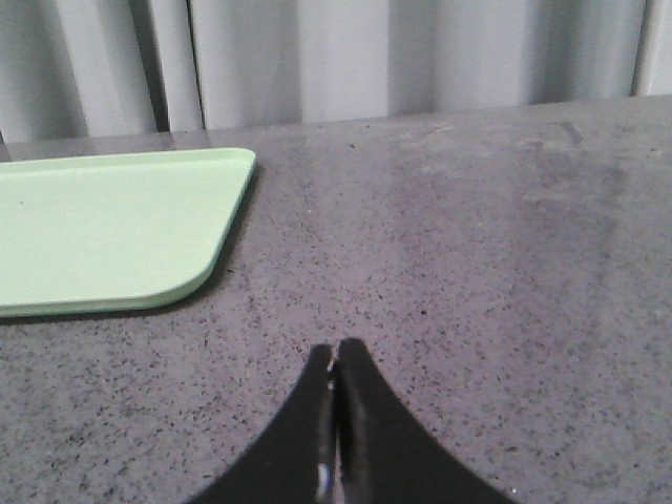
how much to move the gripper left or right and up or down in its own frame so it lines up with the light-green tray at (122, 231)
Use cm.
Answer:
16.0 cm left; 5.7 cm down
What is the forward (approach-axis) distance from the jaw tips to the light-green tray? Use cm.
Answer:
around 26.1 cm
